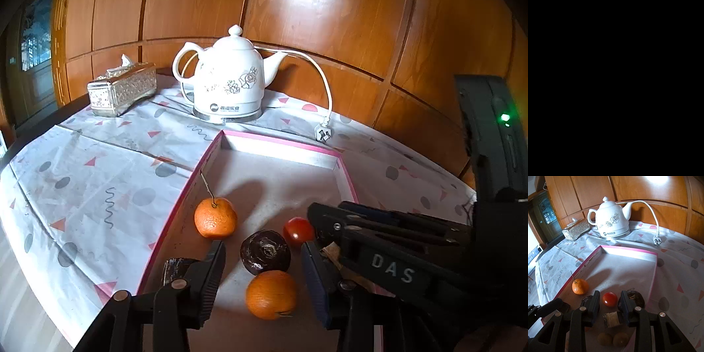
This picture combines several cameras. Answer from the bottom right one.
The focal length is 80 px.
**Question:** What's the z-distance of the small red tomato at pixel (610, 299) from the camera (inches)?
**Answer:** 6

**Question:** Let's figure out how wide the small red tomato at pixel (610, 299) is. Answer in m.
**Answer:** 0.03

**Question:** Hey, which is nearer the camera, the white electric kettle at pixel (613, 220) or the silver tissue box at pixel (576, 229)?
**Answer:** white electric kettle

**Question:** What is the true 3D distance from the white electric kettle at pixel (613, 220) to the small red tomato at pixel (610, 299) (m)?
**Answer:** 0.29

